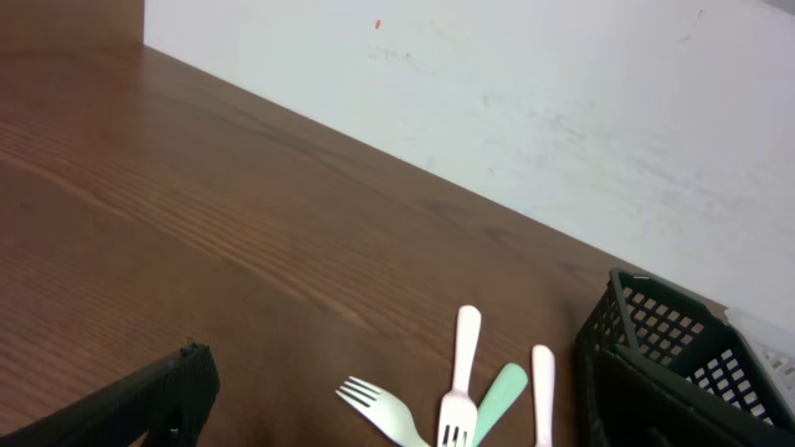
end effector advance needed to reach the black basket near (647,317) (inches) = 9
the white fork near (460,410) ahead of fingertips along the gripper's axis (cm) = 14
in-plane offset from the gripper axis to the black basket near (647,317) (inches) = 9 right, 7 down
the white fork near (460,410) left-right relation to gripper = right
